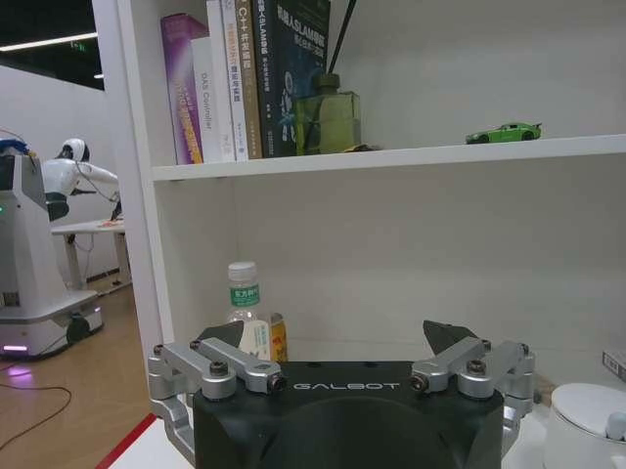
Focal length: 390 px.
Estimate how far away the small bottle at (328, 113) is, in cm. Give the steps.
Actual size ≈ 9.3 cm
Edges: (296, 115), (359, 112)
Size in pixels = √((359 - 296)² + (115 - 112)²) = 63 px
Distance from the camera = focal length · actual size / size in pixels = 390 · 9.3 / 63 = 57.6 cm
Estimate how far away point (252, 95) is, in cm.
50.9
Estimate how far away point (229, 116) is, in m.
0.523
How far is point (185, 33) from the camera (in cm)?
52.3
